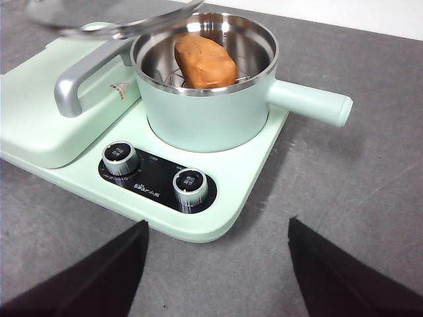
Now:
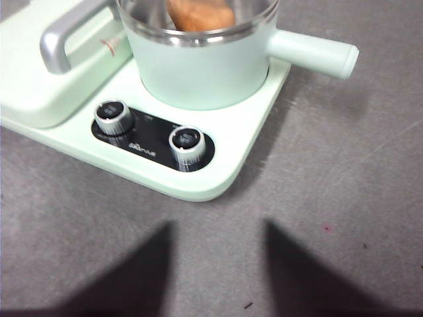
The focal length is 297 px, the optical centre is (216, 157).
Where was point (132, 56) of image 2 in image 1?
[140, 99]
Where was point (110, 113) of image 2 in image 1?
[118, 155]
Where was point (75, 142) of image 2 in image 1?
[82, 182]
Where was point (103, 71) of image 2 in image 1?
[112, 114]
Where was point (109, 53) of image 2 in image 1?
[118, 96]
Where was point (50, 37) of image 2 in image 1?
[65, 84]
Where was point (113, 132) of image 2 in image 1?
[119, 173]
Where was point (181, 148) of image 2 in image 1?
[184, 190]
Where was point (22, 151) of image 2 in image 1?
[29, 188]
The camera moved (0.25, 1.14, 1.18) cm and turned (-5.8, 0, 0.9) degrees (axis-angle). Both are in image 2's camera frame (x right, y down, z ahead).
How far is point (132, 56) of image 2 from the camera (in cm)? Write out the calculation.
In image 1: (140, 99)
Lens distortion: small
Corrected for the turn = (140, 99) rotated by (5.8, 0, -0.9) degrees = (137, 68)
Shift in y = 68 - 56 = 12 px
Pixels from centre = 68 - 157 = -89 px
Depth = (focal length × move down - pixels from centre × move ahead) / shift = (297 × 1.14 - (-89) × 1.18) / 12 = (338.58 - (-105.02)) / 12 = 443.6 / 12 = 37.0 cm
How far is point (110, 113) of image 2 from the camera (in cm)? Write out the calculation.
In image 1: (118, 155)
Lens distortion: small
Corrected for the turn = (118, 155) rotated by (5.8, 0, -0.9) degrees = (117, 126)
Shift in y = 126 - 113 = 13 px
Pixels from centre = 126 - 157 = -31 px
Depth = (focal length × move down - pixels from centre × move ahead) / shift = (297 × 1.14 - (-31) × 1.18) / 13 = (338.58 - (-36.58)) / 13 = 375.16 / 13 = 28.9 cm
